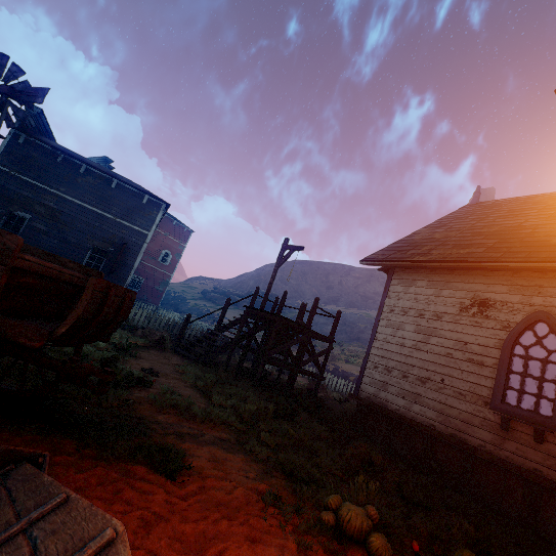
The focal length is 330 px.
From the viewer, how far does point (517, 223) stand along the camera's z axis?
9434 mm

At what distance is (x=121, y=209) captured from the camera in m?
19.1

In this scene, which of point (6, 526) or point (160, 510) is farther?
point (160, 510)

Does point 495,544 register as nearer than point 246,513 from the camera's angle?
No

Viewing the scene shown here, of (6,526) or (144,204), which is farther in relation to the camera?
(144,204)

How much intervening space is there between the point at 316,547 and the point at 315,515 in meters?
0.42

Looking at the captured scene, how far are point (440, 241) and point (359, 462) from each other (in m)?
7.34

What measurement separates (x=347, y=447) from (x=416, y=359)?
9.40 ft

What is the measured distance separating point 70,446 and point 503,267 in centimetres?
837

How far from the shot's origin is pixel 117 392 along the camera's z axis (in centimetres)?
480

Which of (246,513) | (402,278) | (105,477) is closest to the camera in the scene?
(105,477)

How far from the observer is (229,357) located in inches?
448

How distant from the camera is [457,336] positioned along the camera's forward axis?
778 cm

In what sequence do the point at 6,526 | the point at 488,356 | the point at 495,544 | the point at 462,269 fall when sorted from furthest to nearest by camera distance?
the point at 462,269
the point at 488,356
the point at 495,544
the point at 6,526

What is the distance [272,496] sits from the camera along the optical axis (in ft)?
11.3

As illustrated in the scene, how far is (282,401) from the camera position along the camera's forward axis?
24.8 feet

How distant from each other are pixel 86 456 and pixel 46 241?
18141 mm

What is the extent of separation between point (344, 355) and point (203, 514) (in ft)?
107

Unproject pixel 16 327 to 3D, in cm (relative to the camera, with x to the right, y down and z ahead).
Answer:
(-196, 37, 254)

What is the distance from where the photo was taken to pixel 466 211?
42.8ft

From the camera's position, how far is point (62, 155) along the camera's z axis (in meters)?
17.9

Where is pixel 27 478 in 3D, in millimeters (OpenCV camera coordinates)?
(-1439, 1154, 1952)

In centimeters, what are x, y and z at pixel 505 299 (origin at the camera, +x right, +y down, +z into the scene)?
(517, 49, 727)
